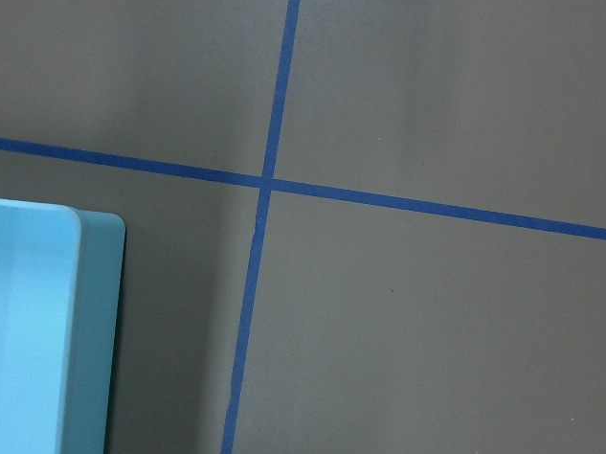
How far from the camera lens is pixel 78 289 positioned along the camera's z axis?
0.293m

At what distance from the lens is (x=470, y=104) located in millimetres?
397

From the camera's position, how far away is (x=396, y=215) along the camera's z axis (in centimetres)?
40.0

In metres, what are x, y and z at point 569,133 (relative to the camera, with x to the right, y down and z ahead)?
(0.242, -0.085, 0.401)

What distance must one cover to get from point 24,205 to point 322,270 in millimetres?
235

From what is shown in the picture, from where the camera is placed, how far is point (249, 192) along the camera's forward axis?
0.395 m

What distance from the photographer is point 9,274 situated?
15.24 inches

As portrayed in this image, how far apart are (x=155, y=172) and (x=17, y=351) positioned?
0.200 metres

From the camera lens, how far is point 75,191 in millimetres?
390

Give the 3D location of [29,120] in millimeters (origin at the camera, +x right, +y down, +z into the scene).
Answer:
(-240, -94, 386)

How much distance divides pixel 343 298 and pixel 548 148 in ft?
0.756

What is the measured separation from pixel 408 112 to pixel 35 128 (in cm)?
33.0

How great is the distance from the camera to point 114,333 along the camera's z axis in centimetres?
38.7

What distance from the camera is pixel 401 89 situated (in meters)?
0.394

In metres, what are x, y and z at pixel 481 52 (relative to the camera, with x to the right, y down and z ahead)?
(0.159, -0.157, 0.395)

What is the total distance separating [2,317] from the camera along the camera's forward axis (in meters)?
0.388

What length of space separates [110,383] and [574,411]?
16.94 inches

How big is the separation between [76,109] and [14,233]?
0.121m
